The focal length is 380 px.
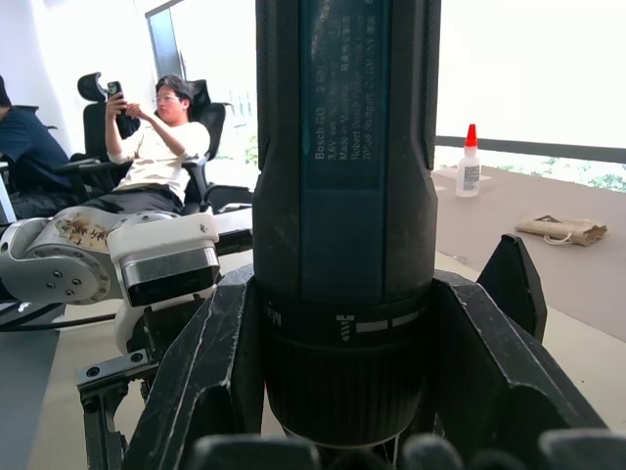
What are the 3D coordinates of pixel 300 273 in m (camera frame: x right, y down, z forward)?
(-0.003, 0.008, 0.070)

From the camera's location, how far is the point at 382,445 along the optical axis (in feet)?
0.277

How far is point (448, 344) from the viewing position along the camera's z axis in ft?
0.238

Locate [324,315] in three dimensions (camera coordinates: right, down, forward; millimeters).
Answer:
(1, 15, 70)

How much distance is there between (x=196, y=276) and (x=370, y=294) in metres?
0.115

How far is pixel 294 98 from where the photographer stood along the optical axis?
66mm

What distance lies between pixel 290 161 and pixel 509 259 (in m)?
0.091

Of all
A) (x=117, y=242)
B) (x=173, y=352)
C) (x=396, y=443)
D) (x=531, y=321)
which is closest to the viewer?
(x=173, y=352)

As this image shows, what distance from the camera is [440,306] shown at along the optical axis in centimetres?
7.8

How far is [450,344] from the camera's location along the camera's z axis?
0.071 meters

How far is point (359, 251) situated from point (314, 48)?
35mm

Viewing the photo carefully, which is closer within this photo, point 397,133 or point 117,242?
point 397,133

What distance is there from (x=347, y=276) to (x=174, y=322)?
0.136 metres

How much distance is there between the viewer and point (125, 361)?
0.553 ft

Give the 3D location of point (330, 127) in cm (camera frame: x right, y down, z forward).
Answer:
(0.2, -1.8, 6.6)

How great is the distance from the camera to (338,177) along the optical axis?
67mm

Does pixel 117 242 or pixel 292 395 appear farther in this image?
pixel 117 242

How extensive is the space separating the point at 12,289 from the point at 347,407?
0.919 feet

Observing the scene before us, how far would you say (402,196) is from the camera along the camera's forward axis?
0.068 meters

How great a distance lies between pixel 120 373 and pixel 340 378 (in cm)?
13.3

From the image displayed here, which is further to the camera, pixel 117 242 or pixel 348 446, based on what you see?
pixel 117 242

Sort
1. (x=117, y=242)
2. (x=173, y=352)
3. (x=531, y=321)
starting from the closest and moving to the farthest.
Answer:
1. (x=173, y=352)
2. (x=531, y=321)
3. (x=117, y=242)

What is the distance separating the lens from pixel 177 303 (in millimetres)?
177
